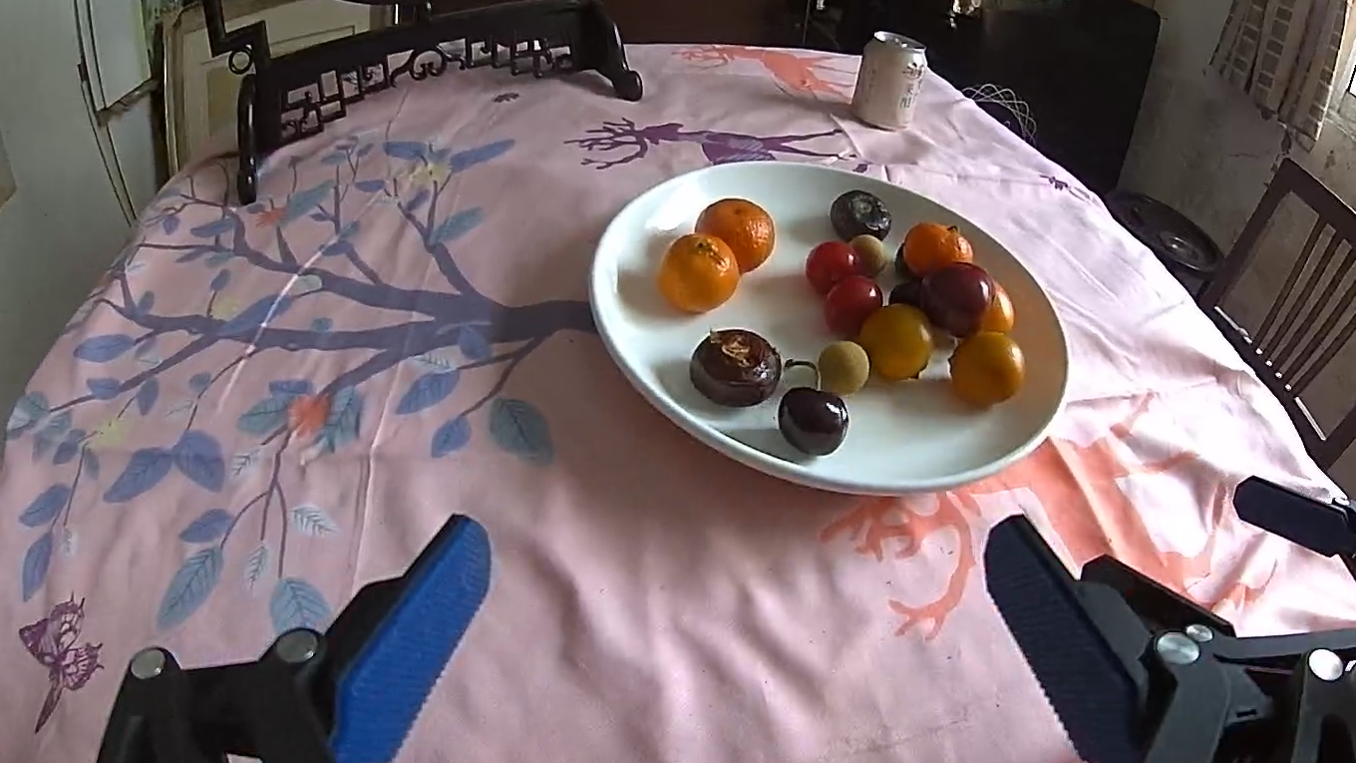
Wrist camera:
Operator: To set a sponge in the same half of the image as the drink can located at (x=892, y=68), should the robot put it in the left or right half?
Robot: right
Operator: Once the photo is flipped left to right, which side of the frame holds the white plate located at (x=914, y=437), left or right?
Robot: left
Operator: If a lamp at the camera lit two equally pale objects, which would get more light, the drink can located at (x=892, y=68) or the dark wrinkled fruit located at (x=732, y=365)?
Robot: the dark wrinkled fruit
